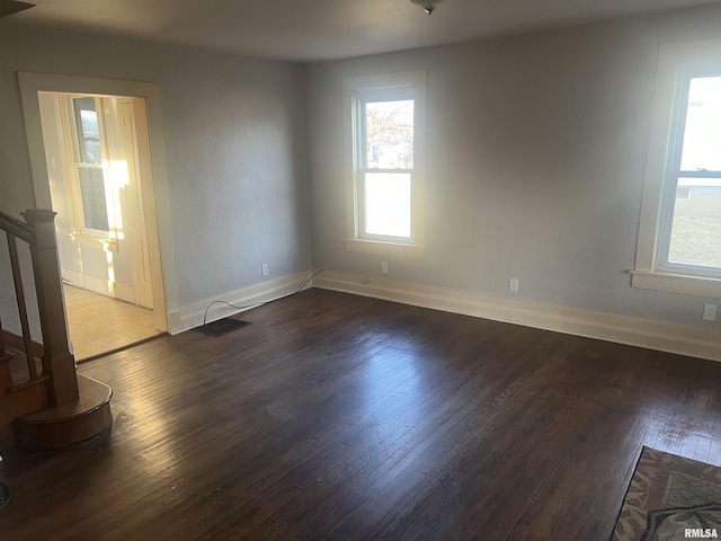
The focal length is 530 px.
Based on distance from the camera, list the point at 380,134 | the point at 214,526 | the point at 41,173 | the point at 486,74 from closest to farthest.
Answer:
the point at 214,526 → the point at 41,173 → the point at 486,74 → the point at 380,134

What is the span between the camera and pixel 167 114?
436 centimetres

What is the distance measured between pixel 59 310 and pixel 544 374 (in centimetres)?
309

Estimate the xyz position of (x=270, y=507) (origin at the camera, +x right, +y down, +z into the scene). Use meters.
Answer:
(-0.40, 1.06, 2.37)

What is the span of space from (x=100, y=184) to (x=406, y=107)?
3.34 metres

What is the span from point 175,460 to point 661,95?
3910mm

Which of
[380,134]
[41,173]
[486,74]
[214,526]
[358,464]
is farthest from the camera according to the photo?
[380,134]

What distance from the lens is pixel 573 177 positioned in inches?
166

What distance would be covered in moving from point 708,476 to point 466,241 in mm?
2741

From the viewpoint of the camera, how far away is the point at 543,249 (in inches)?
176

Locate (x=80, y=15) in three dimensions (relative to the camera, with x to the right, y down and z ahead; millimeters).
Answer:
(-1722, -1569, 3264)

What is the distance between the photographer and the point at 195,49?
4461mm

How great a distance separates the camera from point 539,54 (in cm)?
418

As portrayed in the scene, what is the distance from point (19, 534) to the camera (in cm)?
223

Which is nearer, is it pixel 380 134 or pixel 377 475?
pixel 377 475

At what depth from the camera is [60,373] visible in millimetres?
2986

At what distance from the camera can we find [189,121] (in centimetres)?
454

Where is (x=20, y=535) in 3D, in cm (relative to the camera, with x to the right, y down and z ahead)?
(-142, 111, 222)

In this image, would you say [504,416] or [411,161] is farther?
[411,161]

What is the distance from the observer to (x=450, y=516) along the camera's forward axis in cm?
230

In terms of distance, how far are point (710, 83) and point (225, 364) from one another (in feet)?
12.9

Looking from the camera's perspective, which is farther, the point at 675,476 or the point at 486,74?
the point at 486,74

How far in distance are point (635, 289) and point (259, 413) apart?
9.67ft
